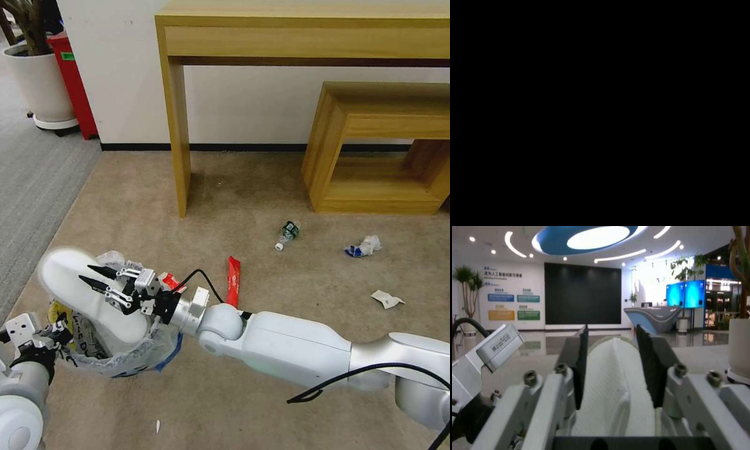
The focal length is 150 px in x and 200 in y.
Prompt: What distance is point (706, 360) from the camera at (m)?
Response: 2.25

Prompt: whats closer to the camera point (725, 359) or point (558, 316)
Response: point (725, 359)

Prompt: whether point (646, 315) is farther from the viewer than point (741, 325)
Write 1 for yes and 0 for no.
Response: 1

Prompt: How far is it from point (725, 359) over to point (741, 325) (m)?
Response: 1.27

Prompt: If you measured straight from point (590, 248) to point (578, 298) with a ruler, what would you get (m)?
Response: 1.45

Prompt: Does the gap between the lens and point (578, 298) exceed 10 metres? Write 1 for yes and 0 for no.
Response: 0

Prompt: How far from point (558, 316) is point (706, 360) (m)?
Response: 4.86

